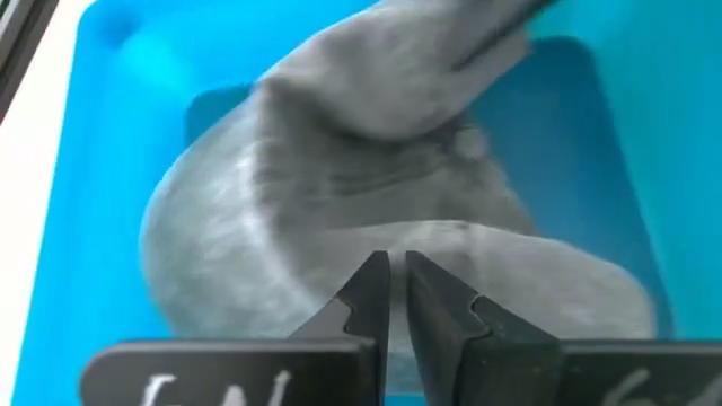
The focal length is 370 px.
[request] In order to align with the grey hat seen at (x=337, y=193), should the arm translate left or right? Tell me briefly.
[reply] Going by the photo, left.
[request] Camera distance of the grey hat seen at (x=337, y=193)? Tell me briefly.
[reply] Approximately 17.0 centimetres.
